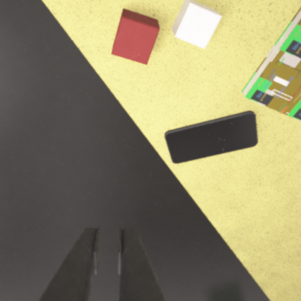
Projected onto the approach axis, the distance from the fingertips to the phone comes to 33.0 cm.
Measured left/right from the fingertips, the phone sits 14.2 cm to the right.
